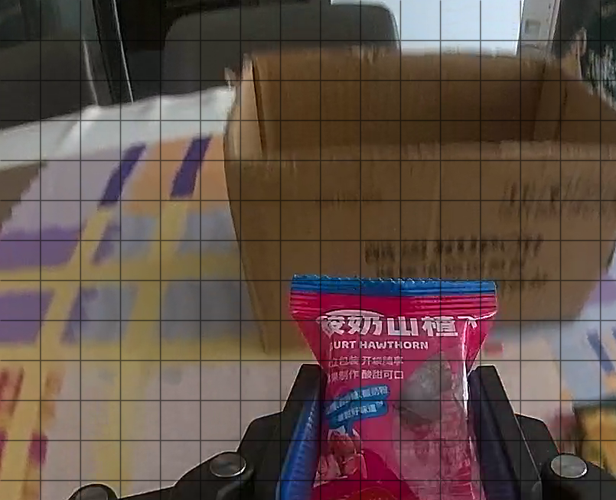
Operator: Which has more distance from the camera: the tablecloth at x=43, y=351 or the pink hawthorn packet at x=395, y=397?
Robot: The tablecloth.
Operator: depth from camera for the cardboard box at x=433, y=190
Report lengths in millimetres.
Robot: 217 millimeters.
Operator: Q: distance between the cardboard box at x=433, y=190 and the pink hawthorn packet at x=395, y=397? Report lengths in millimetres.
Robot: 138 millimeters.
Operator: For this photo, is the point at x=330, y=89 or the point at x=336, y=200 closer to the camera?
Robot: The point at x=336, y=200.
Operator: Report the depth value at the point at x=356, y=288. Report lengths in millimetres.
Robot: 123 millimeters.
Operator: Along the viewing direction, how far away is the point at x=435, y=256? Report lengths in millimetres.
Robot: 248 millimeters.
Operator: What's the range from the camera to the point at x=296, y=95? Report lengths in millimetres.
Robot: 332 millimeters.
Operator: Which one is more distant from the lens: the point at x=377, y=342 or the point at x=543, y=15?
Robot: The point at x=543, y=15.
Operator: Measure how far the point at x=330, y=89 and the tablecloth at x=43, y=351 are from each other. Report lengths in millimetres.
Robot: 298 millimeters.
